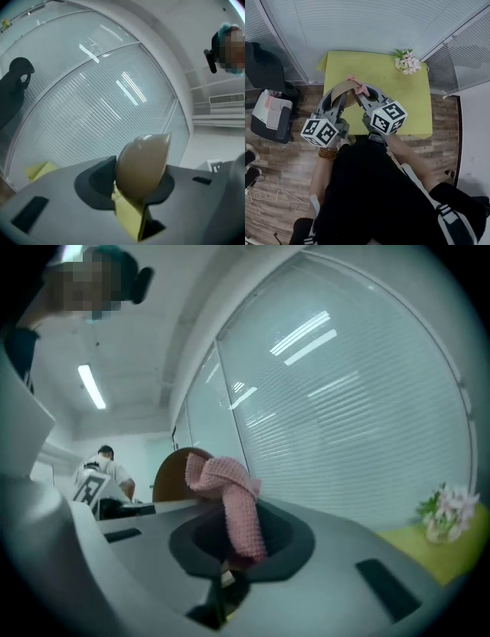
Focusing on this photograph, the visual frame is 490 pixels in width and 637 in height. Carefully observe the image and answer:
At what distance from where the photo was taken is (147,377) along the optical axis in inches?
75.92

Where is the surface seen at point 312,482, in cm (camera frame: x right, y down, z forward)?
(29.3, 18.8, 44.2)

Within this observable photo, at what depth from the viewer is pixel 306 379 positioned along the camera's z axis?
41.8cm

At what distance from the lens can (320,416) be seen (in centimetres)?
39.9

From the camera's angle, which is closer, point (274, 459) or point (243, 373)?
point (274, 459)

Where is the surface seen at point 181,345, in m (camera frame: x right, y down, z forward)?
(-1.150, -1.692, 1.608)

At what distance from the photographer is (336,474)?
366 mm

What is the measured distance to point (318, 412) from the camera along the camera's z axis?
402 mm

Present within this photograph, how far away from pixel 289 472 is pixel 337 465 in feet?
0.712

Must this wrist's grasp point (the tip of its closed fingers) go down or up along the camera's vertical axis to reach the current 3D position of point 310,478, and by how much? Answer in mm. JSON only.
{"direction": "down", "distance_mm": 119}

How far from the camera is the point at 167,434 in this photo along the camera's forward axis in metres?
3.001

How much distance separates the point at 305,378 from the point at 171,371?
2.798 metres

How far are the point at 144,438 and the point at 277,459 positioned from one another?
11.664 ft

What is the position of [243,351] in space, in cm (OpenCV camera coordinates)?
(-1.3, -59.6, 67.6)

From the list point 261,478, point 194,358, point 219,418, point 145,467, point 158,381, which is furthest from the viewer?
point 145,467

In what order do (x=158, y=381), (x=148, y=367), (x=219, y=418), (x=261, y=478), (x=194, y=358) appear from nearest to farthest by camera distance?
(x=261, y=478) → (x=219, y=418) → (x=194, y=358) → (x=148, y=367) → (x=158, y=381)

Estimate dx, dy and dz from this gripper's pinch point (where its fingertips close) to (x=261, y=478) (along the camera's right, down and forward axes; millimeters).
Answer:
(101, 187, 567)

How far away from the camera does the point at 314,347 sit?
36.3cm

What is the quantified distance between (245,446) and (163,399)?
3.396 metres

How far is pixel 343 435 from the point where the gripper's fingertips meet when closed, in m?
0.435

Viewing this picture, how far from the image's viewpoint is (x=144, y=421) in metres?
2.695

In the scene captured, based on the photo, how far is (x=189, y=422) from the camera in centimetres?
160.7

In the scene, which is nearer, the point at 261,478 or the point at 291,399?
the point at 291,399

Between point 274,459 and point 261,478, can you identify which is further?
point 261,478

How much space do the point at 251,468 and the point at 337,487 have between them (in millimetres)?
481

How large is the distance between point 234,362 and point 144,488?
11.130 ft

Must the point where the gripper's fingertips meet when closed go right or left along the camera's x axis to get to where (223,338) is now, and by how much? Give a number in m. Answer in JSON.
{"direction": "left", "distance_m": 0.182}
